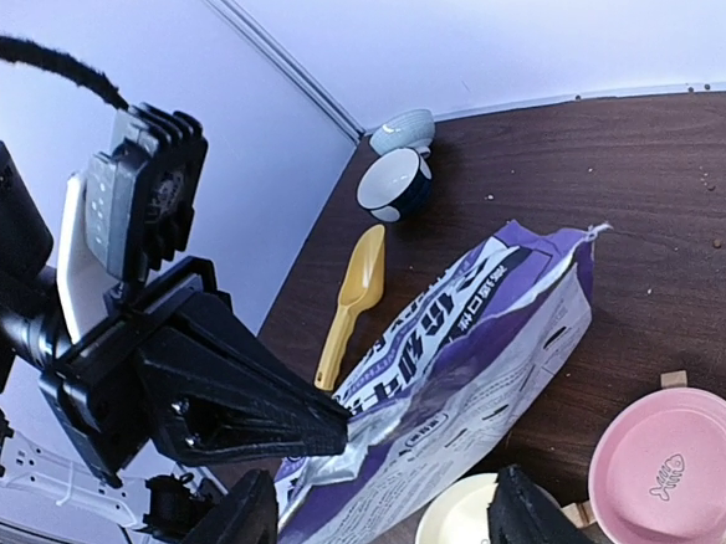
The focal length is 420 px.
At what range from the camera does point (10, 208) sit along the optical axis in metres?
0.138

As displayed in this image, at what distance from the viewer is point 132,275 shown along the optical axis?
4.92 inches

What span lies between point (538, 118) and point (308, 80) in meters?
0.467

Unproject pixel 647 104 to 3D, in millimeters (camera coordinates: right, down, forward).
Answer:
(365, -215, 428)

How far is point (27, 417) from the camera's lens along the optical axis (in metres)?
0.497

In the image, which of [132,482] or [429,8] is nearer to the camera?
[132,482]

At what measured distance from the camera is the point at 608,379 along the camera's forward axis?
12.84 inches

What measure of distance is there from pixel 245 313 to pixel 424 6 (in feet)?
1.979

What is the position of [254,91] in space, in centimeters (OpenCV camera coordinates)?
(-20.9, -34.4, 73.8)

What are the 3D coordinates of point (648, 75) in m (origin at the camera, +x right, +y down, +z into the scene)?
(0.385, -0.266, 0.436)

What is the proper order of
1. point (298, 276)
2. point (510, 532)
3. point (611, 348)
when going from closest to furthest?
point (510, 532) → point (611, 348) → point (298, 276)

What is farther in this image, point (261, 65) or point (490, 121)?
point (261, 65)

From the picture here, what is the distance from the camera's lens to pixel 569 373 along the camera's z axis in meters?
0.353

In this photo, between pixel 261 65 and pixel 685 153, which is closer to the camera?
pixel 685 153

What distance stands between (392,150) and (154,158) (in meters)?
0.560

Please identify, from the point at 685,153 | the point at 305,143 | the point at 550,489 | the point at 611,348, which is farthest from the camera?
the point at 305,143

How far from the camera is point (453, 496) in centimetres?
32.2

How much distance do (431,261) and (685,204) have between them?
0.320 meters

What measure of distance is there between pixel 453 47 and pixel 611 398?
534 millimetres

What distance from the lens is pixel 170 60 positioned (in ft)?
2.033

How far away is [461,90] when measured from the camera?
0.650m

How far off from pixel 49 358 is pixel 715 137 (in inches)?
23.98

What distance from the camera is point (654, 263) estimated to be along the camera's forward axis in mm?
344
